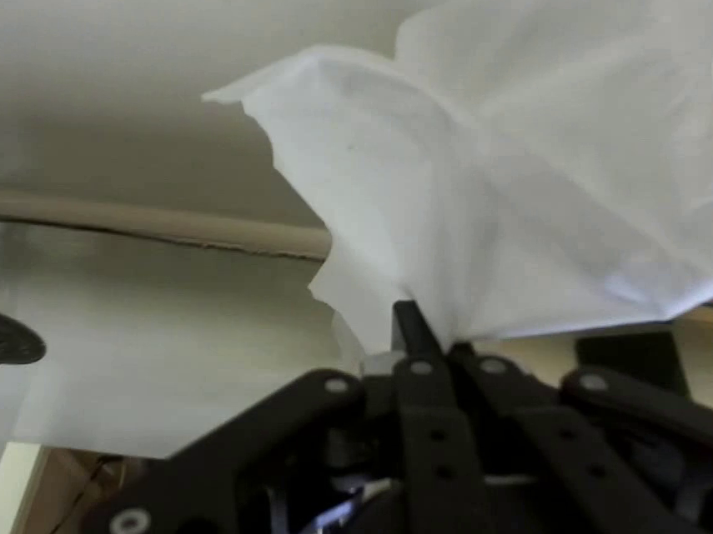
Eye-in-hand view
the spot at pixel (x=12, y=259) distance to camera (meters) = 0.358
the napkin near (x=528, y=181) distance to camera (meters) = 0.144
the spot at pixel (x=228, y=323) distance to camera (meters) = 0.404
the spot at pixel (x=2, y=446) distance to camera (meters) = 0.638
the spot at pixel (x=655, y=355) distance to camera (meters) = 0.380
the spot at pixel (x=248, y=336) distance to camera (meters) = 0.419
